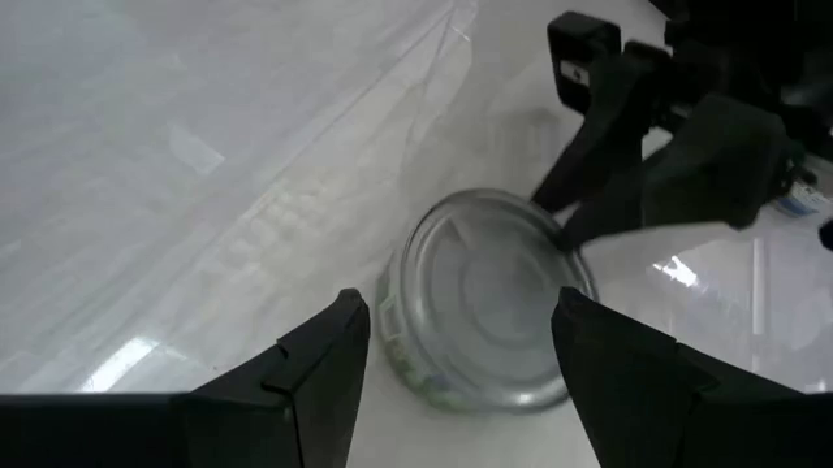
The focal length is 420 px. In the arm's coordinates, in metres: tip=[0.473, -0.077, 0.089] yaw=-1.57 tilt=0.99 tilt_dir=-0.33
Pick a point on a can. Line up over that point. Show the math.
Can: at (478, 272)
Where the gripper would land: (408, 345)
Gap right in the picture ≈ 0.025 m
Gap up in the picture ≈ 0.030 m
Picture right, in the arm's axes = (cos(yaw), sin(yaw)) = (cos(-1.57), sin(-1.57)) = (0.001, -1.000)
Picture up, in the arm's axes = (-sin(yaw), cos(yaw)) = (1.000, 0.001)
Move = gap right × picture right + gap up × picture up = 0.025 × (0.001, -1.000) + 0.030 × (1.000, 0.001) = (0.030, -0.025) m
Target = tip + move = (0.473, -0.077) + (0.030, -0.025) = (0.503, -0.102) m
Distance to move = √(0.030² + (-0.025)²) = 0.039 m
Lined up to begin with (within 0.02 m)? 0.039 ≥ 0.02, so no
